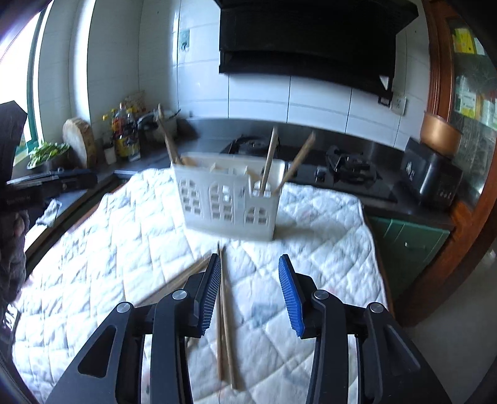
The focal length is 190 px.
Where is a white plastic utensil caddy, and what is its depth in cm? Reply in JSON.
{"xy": [218, 187], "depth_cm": 30.9}
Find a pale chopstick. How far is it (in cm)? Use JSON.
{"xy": [295, 164], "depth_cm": 24.2}
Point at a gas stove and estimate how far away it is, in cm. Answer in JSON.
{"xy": [347, 173], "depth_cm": 69.6}
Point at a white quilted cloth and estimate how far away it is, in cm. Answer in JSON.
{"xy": [135, 243], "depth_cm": 34.7}
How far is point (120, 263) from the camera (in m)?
0.299
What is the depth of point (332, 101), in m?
0.807
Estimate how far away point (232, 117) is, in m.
0.991
